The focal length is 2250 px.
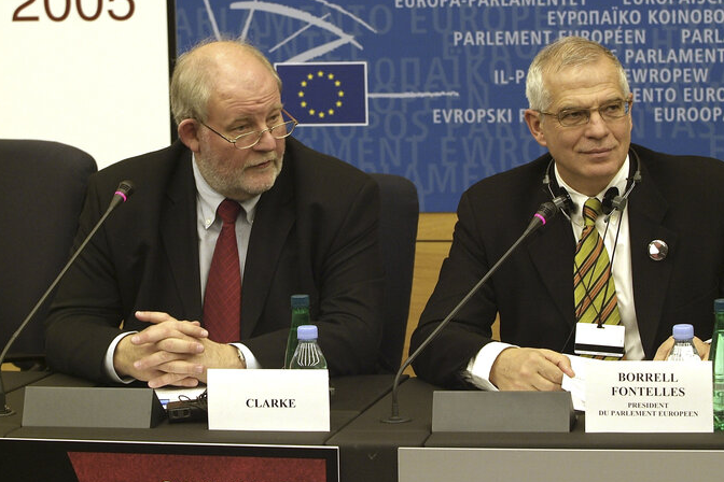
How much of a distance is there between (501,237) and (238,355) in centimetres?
90

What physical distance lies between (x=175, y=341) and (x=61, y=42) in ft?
12.4

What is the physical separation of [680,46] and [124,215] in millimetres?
2579

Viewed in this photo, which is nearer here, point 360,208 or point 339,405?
point 339,405

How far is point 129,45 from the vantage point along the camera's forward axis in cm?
830

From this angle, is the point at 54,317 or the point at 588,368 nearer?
the point at 588,368

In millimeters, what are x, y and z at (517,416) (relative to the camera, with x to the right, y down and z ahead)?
(275, 311, 3973)

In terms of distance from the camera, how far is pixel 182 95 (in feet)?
19.3

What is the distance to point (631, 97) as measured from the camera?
5.46m

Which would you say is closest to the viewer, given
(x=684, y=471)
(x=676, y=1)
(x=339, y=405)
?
(x=684, y=471)

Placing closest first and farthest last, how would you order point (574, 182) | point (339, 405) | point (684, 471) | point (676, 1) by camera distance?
point (684, 471), point (339, 405), point (574, 182), point (676, 1)

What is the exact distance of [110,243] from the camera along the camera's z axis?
19.0 ft

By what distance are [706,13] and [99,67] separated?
2275mm

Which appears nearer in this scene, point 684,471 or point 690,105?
point 684,471

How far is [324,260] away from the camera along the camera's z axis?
577 cm

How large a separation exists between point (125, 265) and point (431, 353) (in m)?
1.03

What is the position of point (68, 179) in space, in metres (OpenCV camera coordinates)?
(-0.85, -0.18, 6.54)

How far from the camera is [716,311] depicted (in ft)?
13.5

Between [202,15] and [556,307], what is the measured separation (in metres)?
2.97

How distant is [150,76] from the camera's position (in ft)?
27.3

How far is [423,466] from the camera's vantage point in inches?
150

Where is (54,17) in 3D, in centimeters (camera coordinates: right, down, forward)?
(-114, -83, 835)

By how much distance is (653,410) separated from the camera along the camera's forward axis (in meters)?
3.87
